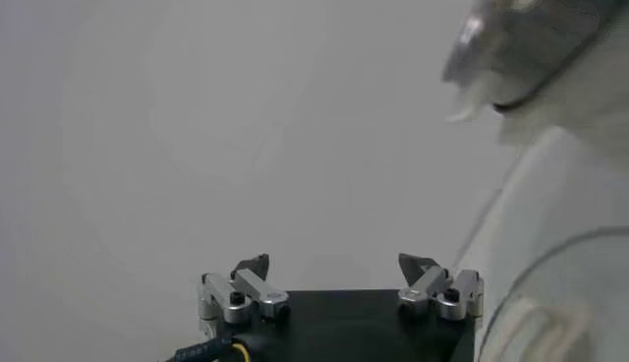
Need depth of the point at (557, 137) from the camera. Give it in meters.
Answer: 0.52
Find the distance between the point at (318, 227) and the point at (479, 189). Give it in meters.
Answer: 0.33
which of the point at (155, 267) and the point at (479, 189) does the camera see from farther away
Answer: point at (155, 267)
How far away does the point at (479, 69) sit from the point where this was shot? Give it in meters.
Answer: 0.29
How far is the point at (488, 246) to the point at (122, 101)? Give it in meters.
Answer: 0.82
